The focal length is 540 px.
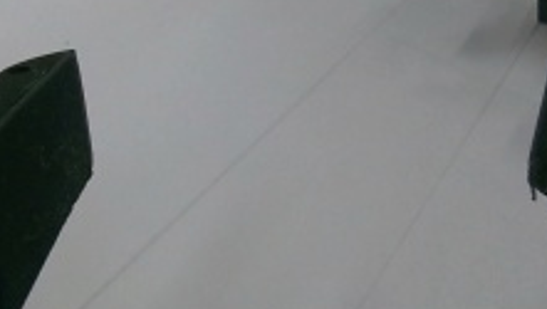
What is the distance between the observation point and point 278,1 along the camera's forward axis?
389 mm

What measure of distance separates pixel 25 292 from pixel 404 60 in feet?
1.04

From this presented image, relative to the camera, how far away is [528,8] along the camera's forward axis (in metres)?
0.42

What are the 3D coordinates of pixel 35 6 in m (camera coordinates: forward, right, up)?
(0.355, -0.159, 0.100)

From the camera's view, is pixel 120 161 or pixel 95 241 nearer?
pixel 95 241

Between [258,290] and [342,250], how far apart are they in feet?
0.15

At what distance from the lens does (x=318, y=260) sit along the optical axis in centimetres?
24.7

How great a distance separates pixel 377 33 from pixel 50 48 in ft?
0.71

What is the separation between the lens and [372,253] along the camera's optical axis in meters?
0.25

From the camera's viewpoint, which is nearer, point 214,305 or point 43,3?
point 214,305

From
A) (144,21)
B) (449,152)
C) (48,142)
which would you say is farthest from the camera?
(144,21)

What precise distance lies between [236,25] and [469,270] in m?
0.21

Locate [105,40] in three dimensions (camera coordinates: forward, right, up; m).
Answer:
(0.337, -0.107, 0.072)

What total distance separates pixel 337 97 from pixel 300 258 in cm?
11.6

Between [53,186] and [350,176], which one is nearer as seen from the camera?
[53,186]

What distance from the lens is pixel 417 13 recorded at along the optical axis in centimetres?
39.8

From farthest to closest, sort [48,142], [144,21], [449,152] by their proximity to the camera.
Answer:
[144,21], [449,152], [48,142]

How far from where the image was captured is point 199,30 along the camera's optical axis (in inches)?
13.96

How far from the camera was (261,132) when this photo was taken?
0.976 feet

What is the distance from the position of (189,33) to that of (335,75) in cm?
10.0

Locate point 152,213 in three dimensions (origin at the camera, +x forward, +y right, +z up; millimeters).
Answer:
(254, -57, -28)

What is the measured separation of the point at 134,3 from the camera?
0.37m

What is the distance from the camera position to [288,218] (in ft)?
0.85
